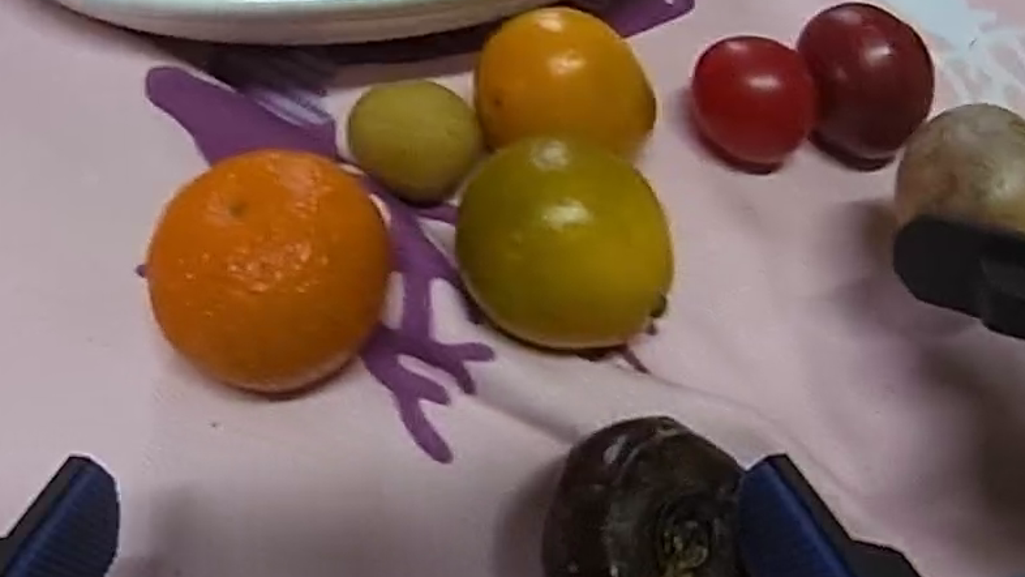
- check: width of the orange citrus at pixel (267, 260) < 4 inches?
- yes
